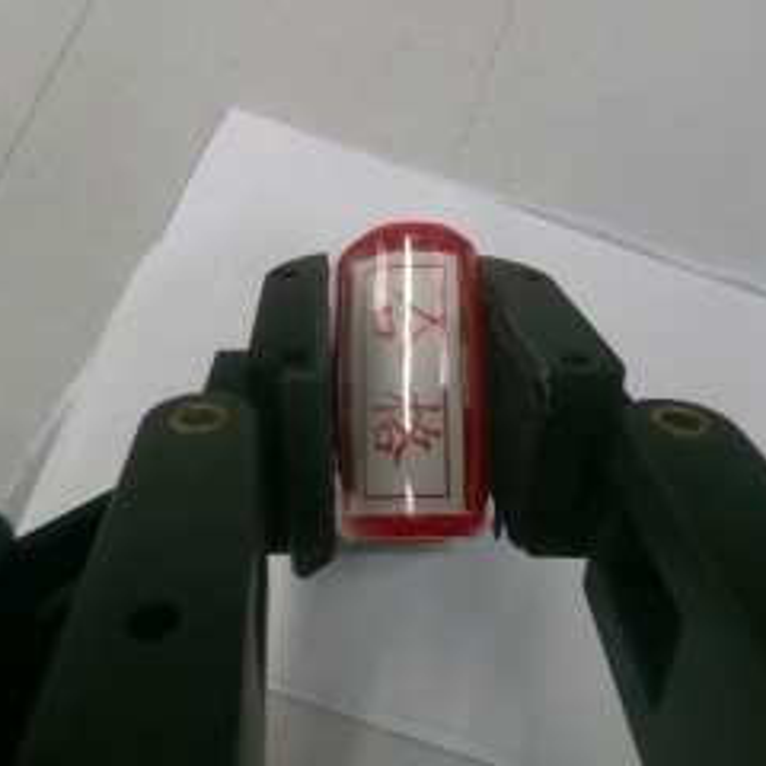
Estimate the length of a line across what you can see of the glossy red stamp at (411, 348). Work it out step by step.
Physical size ≈ 4.8 cm
Edges: (411, 221), (411, 540)
Size in pixels = 540 - 221 = 319 px
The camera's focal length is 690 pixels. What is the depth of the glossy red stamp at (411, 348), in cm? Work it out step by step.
Distance = focal length · physical size / size in pixels = 690 · 4.8 / 319 = 10.4 cm
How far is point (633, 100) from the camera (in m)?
0.160
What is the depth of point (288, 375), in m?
0.084
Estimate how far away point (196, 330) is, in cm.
13.8
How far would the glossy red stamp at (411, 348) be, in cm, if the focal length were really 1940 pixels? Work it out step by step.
Distance = focal length · physical size / size in pixels = 1940 · 4.8 / 319 = 29.2 cm
